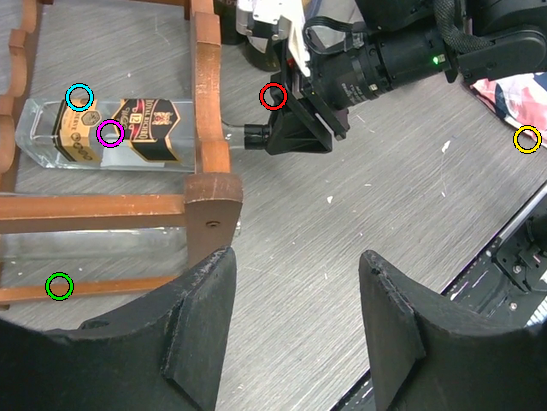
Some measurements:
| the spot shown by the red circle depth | 0.32 meters |
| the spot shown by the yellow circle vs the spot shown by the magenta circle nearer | the spot shown by the magenta circle |
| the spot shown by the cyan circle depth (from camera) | 0.49 meters |
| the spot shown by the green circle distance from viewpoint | 0.37 meters |
